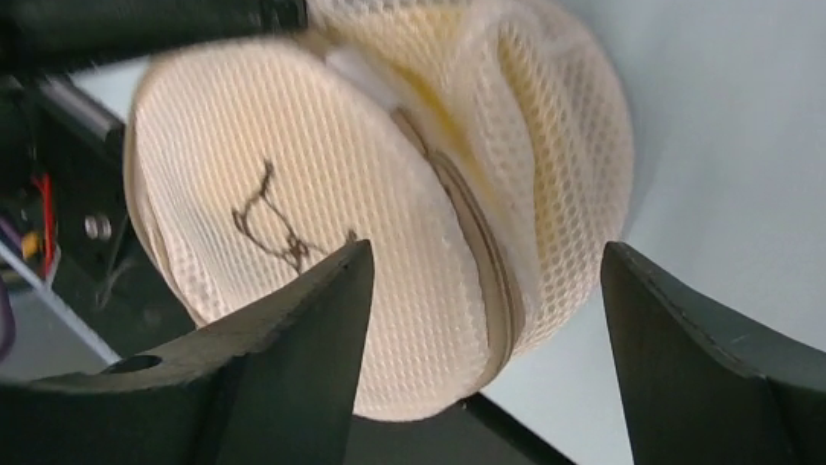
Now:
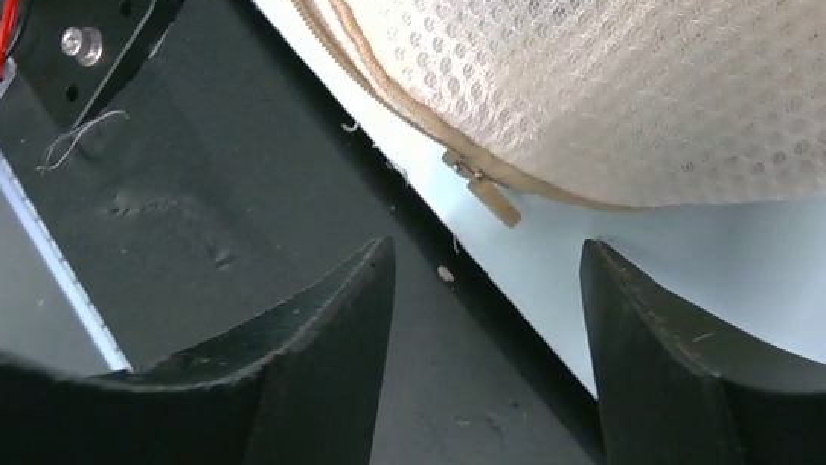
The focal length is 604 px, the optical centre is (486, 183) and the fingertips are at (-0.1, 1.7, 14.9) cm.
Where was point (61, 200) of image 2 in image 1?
[110, 325]
